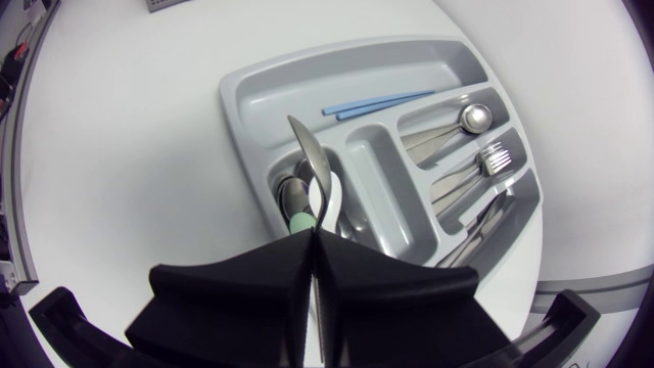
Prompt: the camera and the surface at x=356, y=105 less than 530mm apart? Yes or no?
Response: yes

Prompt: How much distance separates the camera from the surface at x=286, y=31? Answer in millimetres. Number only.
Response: 251

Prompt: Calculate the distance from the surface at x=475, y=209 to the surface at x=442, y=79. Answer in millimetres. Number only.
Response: 203

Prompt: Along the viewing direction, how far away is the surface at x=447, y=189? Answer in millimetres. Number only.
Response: 240

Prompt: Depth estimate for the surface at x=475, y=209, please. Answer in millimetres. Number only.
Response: 221

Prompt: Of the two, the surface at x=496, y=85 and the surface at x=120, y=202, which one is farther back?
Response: surface at x=496, y=85

